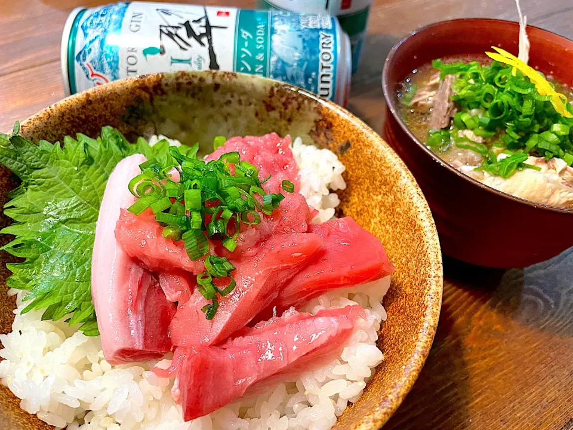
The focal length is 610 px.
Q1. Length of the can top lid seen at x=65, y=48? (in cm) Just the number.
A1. 4.9

